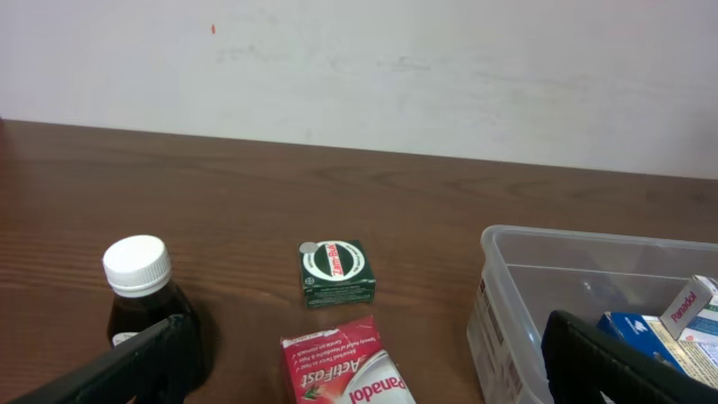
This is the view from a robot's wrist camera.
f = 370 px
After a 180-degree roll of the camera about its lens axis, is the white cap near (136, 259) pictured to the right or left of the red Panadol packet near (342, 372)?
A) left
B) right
B

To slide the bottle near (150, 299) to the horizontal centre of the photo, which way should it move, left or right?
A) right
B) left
A

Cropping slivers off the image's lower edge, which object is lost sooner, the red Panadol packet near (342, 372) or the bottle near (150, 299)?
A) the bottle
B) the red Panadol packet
B

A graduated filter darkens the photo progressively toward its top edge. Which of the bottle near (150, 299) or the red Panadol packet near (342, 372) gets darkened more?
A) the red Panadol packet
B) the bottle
B

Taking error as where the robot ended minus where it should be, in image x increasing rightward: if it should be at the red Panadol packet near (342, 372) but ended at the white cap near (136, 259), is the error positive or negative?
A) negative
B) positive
A

